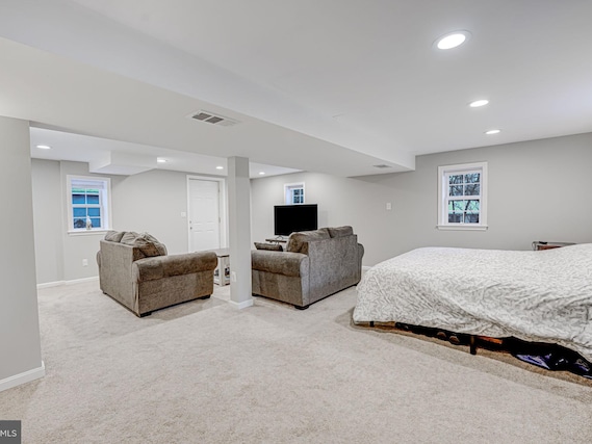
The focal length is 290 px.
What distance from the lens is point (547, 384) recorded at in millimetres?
2132

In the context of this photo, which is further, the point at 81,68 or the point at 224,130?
the point at 224,130

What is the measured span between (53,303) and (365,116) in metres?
4.87

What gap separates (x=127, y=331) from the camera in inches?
119

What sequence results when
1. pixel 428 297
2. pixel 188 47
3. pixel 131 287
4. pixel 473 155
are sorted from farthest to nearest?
pixel 473 155 > pixel 131 287 > pixel 428 297 > pixel 188 47

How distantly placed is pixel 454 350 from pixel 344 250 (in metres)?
2.05

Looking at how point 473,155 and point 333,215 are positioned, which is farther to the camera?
point 333,215

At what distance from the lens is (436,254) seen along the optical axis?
12.2 feet

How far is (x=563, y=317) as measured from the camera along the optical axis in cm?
222

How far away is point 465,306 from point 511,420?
3.05ft

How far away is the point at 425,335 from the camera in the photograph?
2920mm

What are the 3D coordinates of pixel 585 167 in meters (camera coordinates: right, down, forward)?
(3.94, -0.74, 4.16)

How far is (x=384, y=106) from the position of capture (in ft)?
9.60

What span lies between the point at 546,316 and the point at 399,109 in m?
2.17

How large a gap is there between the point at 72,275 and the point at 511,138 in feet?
25.0

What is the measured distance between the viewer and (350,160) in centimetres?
439

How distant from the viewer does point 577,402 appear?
192cm

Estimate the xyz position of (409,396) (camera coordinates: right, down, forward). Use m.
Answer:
(0.75, 1.17, 1.98)

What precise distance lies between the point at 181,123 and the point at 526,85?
2868mm

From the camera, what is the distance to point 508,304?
242 centimetres

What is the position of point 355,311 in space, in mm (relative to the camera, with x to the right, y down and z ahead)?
(633, 968, 3169)

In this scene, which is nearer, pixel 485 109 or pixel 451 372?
pixel 451 372

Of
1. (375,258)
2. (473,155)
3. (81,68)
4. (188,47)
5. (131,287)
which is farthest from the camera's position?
(375,258)
